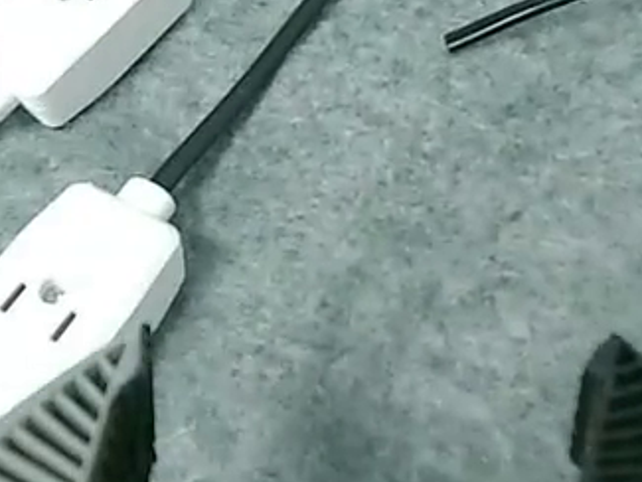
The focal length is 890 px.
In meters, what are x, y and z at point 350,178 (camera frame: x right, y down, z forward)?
(0.006, -0.013, 0.192)

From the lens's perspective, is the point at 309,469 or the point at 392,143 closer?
the point at 309,469

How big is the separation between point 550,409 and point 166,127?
0.101 meters

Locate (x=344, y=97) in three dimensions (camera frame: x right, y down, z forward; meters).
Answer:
(0.005, -0.032, 0.201)

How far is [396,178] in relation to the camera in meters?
0.192

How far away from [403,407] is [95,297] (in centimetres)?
6.1

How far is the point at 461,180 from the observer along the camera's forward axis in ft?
0.627

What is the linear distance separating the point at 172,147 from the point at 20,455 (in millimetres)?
113

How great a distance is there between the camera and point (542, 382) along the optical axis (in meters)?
0.173

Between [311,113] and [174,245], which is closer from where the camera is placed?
[174,245]

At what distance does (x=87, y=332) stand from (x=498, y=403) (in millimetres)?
77

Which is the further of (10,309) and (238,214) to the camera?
(238,214)

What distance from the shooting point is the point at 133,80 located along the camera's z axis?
0.678 feet

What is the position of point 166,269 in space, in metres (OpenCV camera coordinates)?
(-0.030, 0.006, 0.169)

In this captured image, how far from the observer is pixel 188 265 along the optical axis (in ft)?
0.609

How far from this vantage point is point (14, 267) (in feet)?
0.540

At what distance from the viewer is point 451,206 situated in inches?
7.43

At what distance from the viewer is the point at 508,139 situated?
0.195 m

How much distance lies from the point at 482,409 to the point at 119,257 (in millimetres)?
74

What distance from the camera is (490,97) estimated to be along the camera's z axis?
19.9 cm

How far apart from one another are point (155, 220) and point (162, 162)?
0.019 metres
